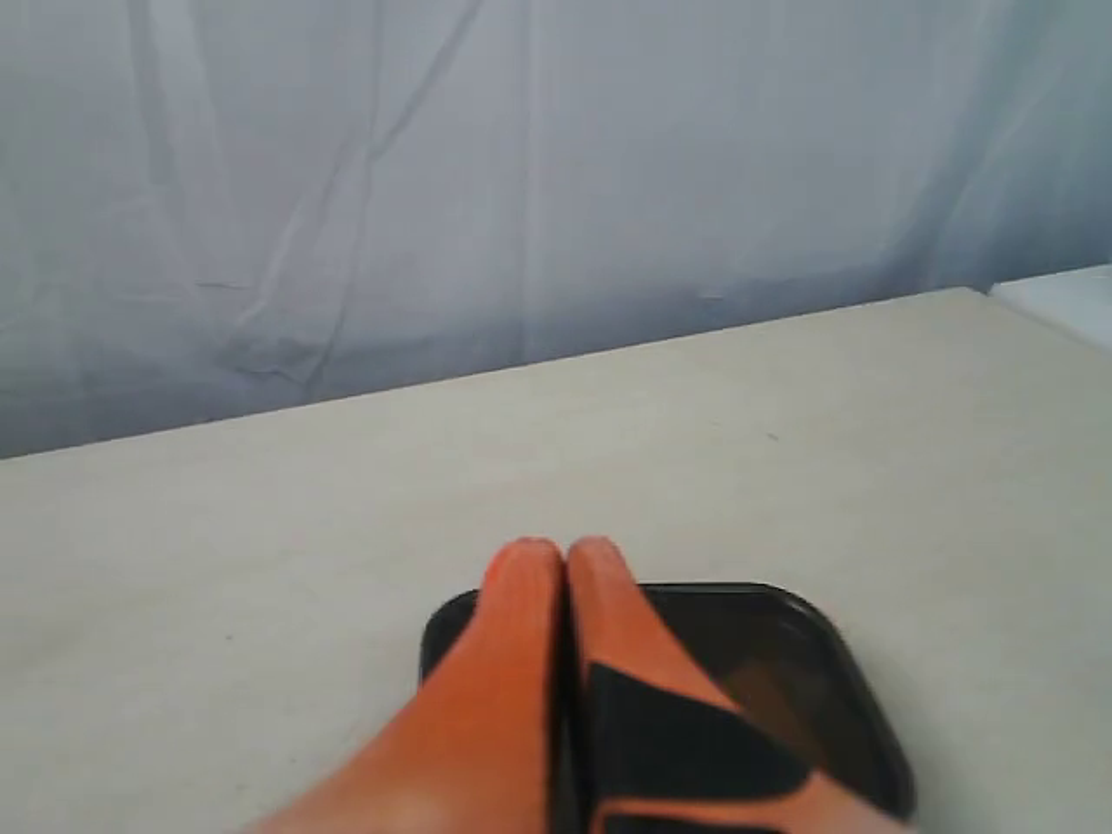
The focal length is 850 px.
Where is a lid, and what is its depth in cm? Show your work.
Location: (815, 669)
Edge pixels: (711, 584), (913, 804)
Apparent size = sqrt((913 - 711)**2 + (804 - 584)**2) = 299 px
True size ~ 15.1 cm
Distance = focal length * true size / apparent size = 850 * 15.1 / 299 = 42.9 cm
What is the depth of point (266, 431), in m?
0.687
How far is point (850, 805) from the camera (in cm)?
6.2
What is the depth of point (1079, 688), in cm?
52.5
